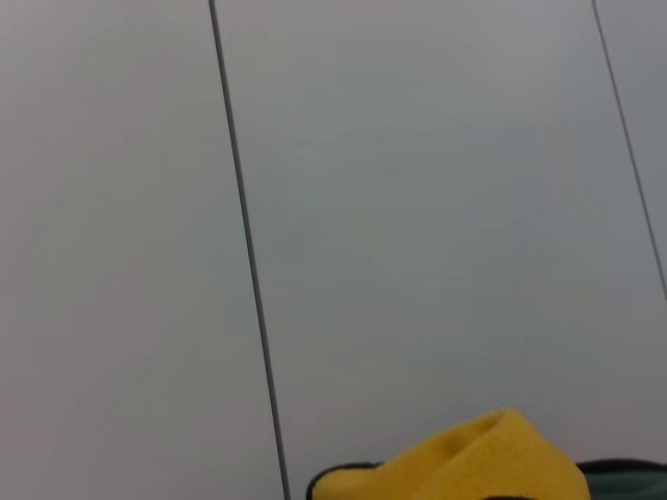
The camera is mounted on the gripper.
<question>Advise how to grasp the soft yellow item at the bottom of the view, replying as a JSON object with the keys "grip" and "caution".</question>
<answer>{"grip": "pinch a raised fold gently between the fingers", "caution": "lift slowly so it doesn't snag on anything beside it"}</answer>
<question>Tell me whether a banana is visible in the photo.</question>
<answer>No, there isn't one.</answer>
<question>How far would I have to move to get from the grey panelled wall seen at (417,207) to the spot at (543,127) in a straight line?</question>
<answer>~14.3 cm</answer>
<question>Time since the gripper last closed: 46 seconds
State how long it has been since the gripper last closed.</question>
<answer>It has been 46 seconds since the gripper last closed.</answer>
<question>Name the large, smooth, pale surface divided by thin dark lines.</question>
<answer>A panelled wall.</answer>
